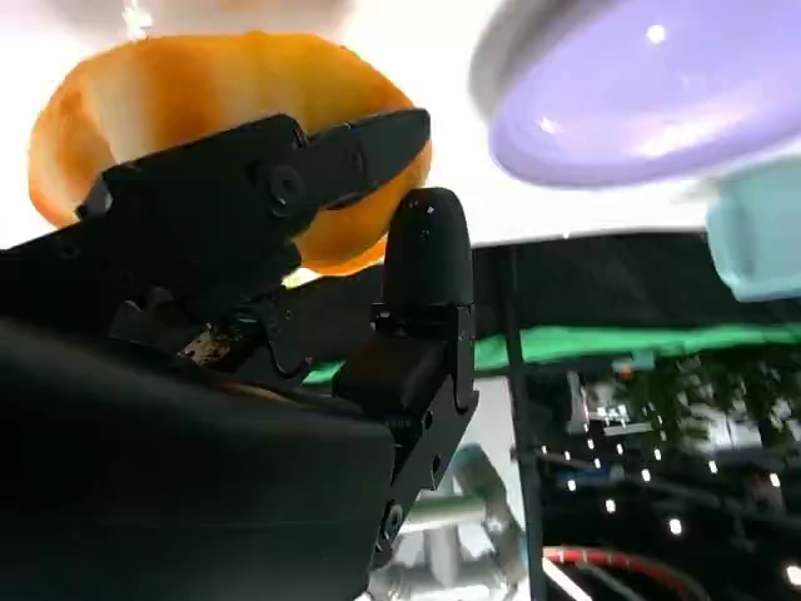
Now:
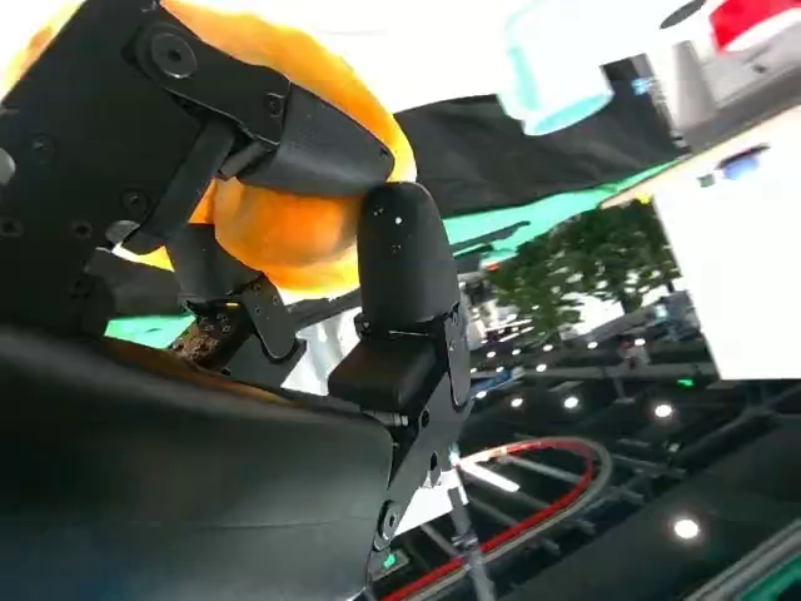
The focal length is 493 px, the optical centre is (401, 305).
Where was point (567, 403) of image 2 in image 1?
[670, 525]
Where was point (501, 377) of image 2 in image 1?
[596, 472]
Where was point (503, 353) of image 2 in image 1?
[605, 447]
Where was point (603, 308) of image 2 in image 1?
[737, 432]
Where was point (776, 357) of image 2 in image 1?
out of view
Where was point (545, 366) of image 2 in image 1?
[651, 474]
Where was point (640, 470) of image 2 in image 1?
out of view
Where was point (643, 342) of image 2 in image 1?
[780, 483]
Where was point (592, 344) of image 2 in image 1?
[714, 468]
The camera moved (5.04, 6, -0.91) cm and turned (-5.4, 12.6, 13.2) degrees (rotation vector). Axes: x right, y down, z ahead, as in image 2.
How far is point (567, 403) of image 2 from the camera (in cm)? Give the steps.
Same point in image 1: (670, 525)
Lens distortion: small
Without the rotation = (670, 525) rotated by (5.4, -12.6, -13.2) degrees = (569, 407)
Disparity in y = 407 - 403 = 4 px, too small to triangulate
Estimated depth ≈ 570.0 cm
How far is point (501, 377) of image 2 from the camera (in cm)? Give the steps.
Same point in image 1: (596, 472)
Lens distortion: small
Without the rotation = (596, 472) rotated by (5.4, -12.6, -13.2) degrees = (501, 381)
Disparity in y = 381 - 377 = 4 px, too small to triangulate
Estimated depth ≈ 612.4 cm
